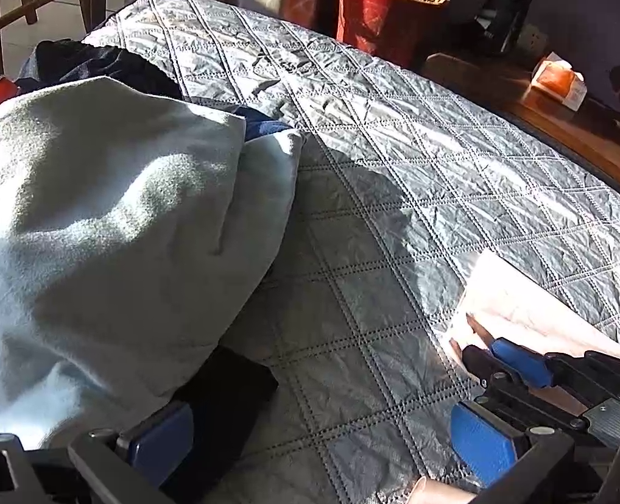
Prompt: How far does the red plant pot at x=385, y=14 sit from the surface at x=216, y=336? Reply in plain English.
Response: The segment joining the surface at x=216, y=336 and the red plant pot at x=385, y=14 has a length of 828mm.

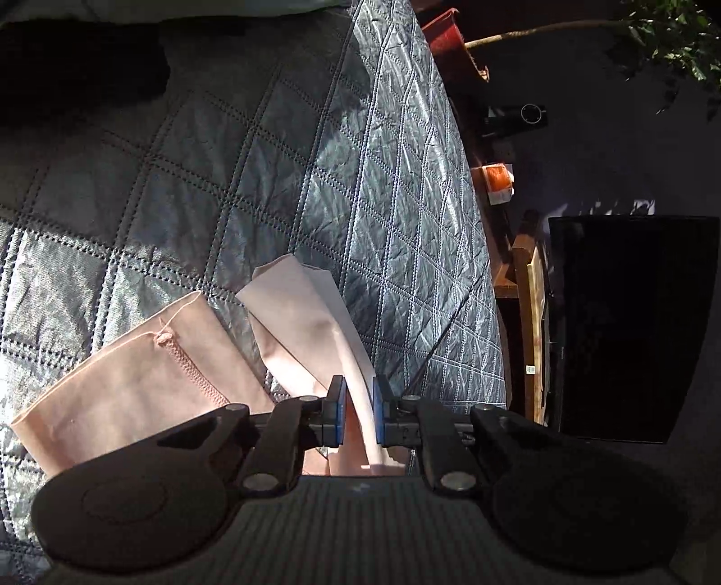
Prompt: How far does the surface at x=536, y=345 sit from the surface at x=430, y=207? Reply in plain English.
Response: The segment joining the surface at x=430, y=207 and the surface at x=536, y=345 has a length of 873mm.

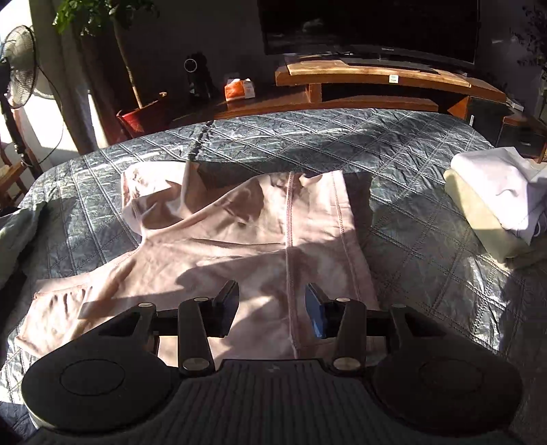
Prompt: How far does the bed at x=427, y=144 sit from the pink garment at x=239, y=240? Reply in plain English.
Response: The segment joining the pink garment at x=239, y=240 and the bed at x=427, y=144 has a length of 375mm.

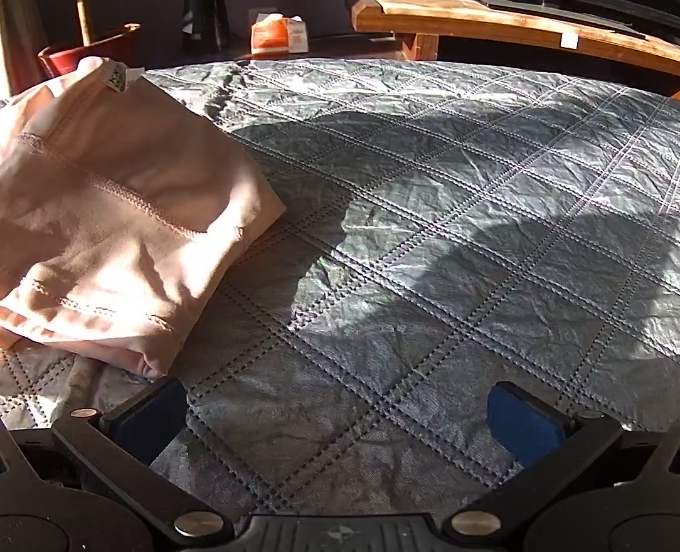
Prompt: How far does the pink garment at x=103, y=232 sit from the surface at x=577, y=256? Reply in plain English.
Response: The segment joining the surface at x=577, y=256 and the pink garment at x=103, y=232 has a length of 234mm.

